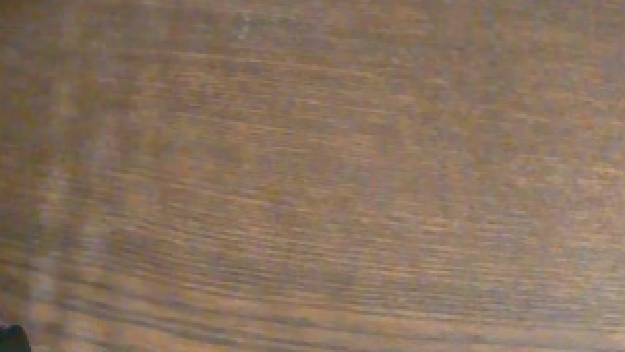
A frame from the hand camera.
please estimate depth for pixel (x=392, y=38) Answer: approx. 29.3 centimetres
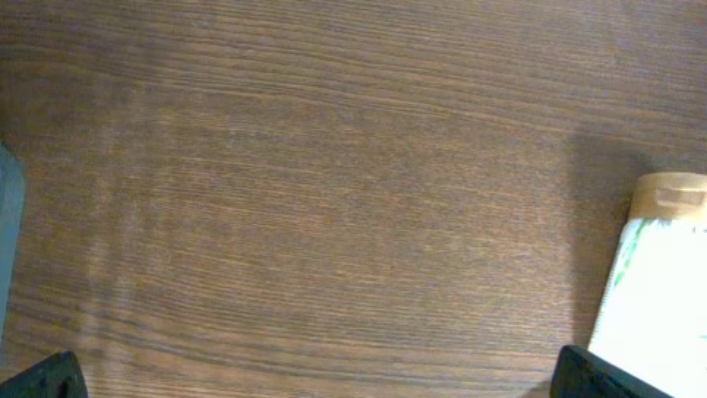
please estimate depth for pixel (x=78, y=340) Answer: approx. 25.8 centimetres
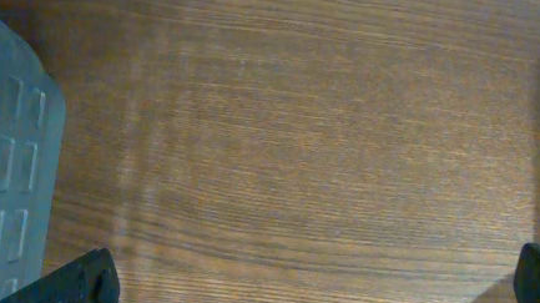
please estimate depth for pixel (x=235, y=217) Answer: approx. 28.4 centimetres
